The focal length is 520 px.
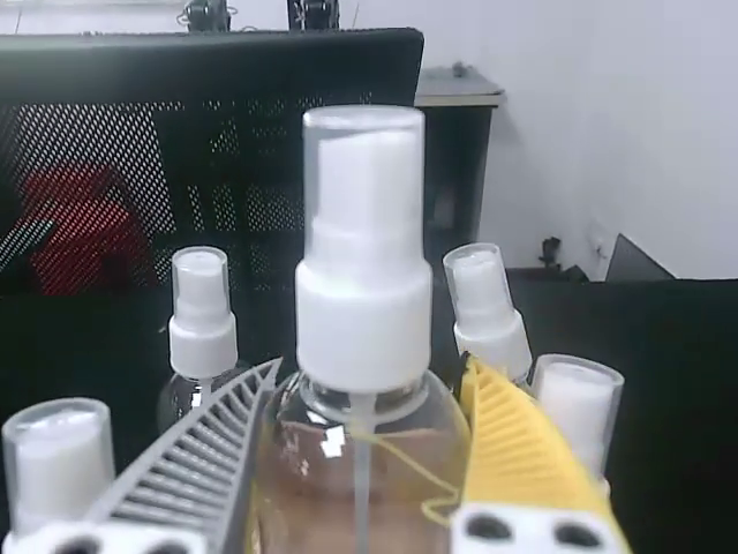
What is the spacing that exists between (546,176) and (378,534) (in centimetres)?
180.2

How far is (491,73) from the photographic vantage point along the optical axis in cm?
168.8

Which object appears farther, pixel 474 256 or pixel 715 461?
pixel 715 461

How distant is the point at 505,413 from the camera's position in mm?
103

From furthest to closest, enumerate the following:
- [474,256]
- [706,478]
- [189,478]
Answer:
[706,478]
[474,256]
[189,478]

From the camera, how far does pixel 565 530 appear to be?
73mm

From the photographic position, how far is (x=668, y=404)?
0.34 metres

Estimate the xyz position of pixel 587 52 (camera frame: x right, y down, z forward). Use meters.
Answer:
(0.711, -0.669, 1.614)

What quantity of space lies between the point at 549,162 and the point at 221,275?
1.74 m

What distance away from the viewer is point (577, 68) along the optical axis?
5.351 ft

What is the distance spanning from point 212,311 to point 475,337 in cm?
8.2

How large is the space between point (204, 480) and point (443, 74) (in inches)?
71.54

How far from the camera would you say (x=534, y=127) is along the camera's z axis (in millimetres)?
1699

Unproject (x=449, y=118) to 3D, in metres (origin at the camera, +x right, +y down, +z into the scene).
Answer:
(0.294, -0.479, 1.650)

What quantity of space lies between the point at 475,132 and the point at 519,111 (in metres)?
0.17

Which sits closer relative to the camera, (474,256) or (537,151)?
(474,256)

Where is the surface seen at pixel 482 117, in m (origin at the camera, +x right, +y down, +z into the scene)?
(0.396, -0.479, 1.639)

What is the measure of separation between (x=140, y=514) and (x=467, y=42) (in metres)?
1.82

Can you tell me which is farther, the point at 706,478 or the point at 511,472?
the point at 706,478

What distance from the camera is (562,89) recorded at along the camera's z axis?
1.66m

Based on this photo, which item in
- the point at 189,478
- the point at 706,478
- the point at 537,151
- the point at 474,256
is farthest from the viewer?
the point at 537,151

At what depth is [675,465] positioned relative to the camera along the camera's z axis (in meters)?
0.29

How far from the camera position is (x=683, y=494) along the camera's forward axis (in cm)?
27.6
